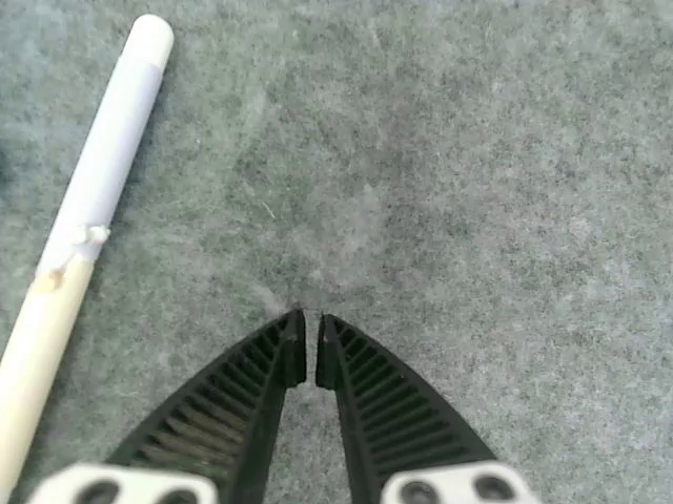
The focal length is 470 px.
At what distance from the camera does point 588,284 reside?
17.7 cm

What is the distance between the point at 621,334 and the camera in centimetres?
17.9

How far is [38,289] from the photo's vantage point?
0.386ft

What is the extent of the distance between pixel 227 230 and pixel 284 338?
0.140ft

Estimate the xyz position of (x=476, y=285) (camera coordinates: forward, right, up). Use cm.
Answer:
(16.3, 4.5, -1.1)

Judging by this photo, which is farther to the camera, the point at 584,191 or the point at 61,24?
the point at 584,191

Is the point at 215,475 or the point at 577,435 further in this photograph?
the point at 577,435

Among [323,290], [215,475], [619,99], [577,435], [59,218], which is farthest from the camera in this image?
[619,99]

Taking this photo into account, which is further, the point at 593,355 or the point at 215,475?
the point at 593,355

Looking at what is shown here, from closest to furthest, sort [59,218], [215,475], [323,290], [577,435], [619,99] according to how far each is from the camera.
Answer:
[215,475] < [59,218] < [323,290] < [577,435] < [619,99]

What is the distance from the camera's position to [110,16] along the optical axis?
0.140 metres

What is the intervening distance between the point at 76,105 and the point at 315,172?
70mm

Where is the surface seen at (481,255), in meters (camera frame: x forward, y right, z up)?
(0.165, 0.047, -0.001)

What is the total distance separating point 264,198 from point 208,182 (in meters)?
0.017

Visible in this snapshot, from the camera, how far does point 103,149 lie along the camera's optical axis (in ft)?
0.412

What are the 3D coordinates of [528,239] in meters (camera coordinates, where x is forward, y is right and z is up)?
(0.172, 0.066, 0.005)

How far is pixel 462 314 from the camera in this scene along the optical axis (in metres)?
0.160

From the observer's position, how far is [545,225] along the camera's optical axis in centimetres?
17.5

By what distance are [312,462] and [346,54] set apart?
13.0cm

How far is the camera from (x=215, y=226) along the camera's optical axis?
0.140m

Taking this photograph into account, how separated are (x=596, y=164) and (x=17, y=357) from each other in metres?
0.199

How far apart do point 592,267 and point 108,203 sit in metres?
0.165

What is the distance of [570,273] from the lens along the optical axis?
0.175 metres
